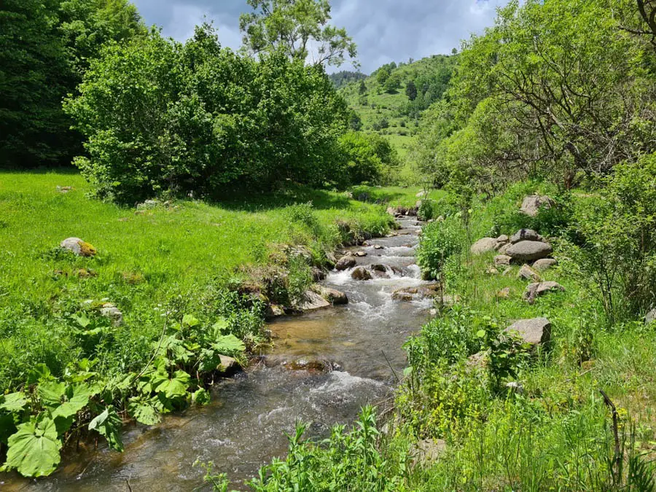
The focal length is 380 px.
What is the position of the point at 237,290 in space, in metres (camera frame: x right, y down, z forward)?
(-2.35, 1.15, 9.77)

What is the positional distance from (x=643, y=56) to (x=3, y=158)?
34368 mm

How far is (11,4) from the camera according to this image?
25406 mm

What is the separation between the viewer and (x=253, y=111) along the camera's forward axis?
21.7 meters

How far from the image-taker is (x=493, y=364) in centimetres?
537

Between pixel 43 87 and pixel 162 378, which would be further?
pixel 43 87

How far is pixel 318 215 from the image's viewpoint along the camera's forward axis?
2128cm

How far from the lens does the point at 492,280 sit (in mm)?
11031

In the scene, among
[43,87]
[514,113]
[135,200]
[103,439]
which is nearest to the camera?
[103,439]

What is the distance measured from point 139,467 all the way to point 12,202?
15.2 meters

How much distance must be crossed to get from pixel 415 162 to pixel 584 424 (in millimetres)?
48687

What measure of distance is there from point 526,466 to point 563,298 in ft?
21.5

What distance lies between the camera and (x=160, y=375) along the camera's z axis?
6.04 metres

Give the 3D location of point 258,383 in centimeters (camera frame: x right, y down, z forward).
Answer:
(-133, 263, 722)

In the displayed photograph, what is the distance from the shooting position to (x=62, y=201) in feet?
55.3

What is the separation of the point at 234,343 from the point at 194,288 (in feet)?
8.99

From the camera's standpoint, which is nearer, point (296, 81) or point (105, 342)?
point (105, 342)

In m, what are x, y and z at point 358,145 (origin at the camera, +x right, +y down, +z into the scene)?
(3.57, -11.59, 43.41)

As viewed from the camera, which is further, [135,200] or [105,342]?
[135,200]

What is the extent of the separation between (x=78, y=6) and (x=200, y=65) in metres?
17.7

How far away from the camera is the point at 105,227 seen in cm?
1345

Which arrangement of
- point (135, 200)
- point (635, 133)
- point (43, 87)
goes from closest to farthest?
point (635, 133), point (135, 200), point (43, 87)

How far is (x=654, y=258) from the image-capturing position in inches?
241
